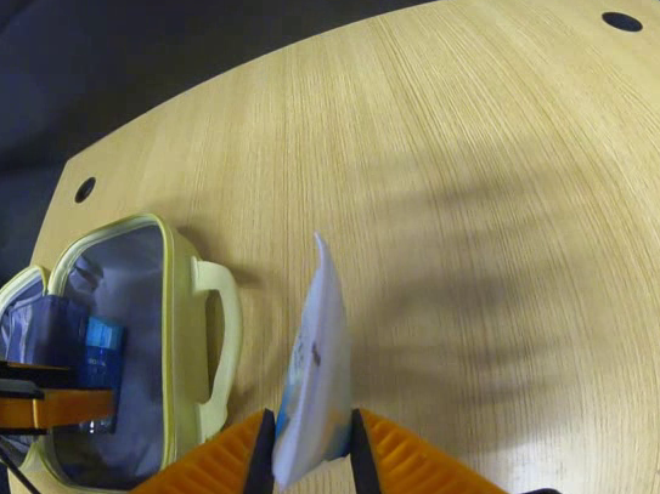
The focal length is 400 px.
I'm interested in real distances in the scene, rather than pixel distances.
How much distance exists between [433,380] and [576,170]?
0.233 metres

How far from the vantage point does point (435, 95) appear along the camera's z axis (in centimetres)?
37.9

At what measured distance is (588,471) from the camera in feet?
0.616

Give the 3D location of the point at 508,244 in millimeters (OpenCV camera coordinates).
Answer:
(143, -2, 289)

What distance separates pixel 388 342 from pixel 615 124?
0.318 meters

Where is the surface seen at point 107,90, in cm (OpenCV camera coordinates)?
(-35.5, -29.2, 51.2)

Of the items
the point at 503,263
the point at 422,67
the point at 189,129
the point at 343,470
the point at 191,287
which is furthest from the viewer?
the point at 189,129

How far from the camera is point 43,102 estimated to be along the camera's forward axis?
0.483 meters

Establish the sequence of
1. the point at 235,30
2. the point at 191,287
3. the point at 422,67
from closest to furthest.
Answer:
the point at 191,287 → the point at 422,67 → the point at 235,30

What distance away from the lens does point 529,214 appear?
29.1cm

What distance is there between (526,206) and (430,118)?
0.145m

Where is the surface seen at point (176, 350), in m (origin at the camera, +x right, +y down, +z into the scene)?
(-0.115, 0.089, 0.270)

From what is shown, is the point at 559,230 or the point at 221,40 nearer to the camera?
the point at 559,230

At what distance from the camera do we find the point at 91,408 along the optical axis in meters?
0.287

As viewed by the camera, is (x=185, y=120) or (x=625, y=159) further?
(x=185, y=120)

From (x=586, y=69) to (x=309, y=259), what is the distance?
0.383 metres

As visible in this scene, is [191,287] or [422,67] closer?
[191,287]

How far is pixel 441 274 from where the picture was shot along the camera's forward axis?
0.302 m

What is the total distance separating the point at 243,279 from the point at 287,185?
0.397 ft

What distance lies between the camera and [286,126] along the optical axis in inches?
17.48

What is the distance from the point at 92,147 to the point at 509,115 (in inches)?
28.51

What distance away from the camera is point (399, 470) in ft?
0.314

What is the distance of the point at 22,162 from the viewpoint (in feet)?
2.030
